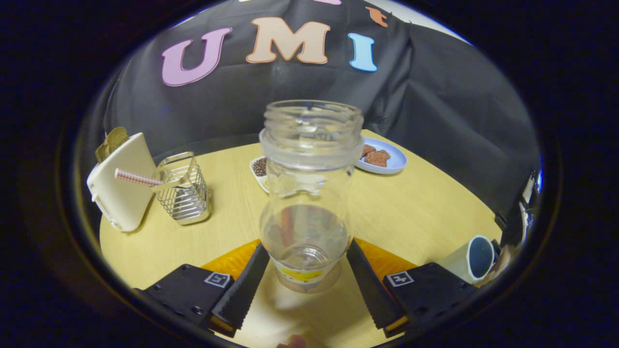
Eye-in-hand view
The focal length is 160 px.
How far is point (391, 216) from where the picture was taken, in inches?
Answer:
9.8 inches from the camera.
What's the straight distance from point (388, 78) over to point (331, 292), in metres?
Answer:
That's roughly 1.081 metres.
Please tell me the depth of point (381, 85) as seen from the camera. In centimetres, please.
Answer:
I'd say 68.1 centimetres.
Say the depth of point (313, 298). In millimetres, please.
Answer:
127 millimetres, roughly.
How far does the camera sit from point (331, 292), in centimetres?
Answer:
Maybe 13.5 centimetres.
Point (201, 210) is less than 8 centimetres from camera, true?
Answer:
No.
